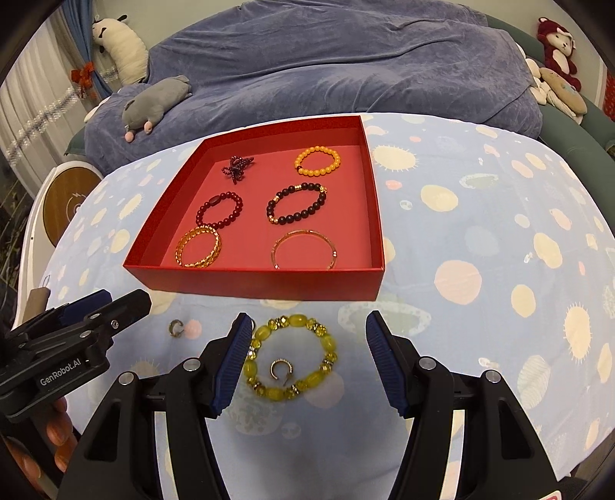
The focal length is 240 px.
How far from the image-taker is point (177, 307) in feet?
0.693

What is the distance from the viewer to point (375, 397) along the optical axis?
0.145 m

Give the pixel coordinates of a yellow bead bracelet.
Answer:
(291,358)

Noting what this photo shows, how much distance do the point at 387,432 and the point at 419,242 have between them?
16.8cm

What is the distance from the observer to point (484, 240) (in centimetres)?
19.8

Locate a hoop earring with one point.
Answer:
(176, 328)

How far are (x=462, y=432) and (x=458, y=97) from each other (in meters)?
0.980

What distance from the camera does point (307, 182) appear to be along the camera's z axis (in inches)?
11.08

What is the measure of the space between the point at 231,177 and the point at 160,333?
0.757ft

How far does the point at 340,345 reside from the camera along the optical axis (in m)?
0.171

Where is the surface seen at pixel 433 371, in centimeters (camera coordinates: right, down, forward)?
(4.4, 3.9, 6.9)

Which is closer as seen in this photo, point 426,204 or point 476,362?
point 476,362

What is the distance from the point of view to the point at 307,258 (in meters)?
0.219

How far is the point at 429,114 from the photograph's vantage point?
2.192ft

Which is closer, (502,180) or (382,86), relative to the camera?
(502,180)

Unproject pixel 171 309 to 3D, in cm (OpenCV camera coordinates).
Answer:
(-14.1, 5.2, 21.1)

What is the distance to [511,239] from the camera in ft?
0.628

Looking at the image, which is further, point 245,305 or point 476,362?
point 245,305

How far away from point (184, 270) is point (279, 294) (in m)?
0.080

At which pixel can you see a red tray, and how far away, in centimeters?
[261, 287], 18.1 centimeters
